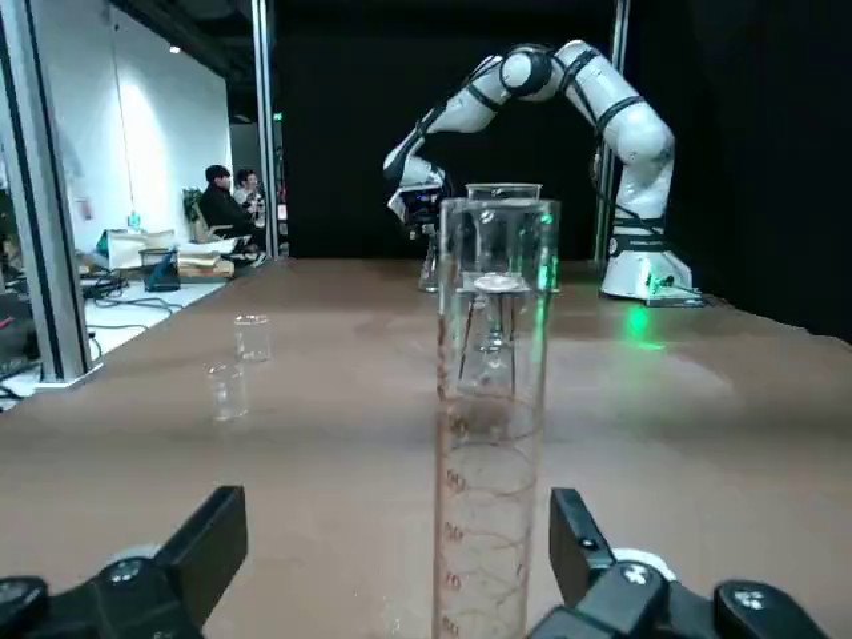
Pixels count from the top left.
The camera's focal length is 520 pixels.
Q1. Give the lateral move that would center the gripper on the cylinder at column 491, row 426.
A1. right: 0.026 meters

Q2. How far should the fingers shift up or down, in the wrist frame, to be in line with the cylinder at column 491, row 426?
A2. up: 0.026 meters

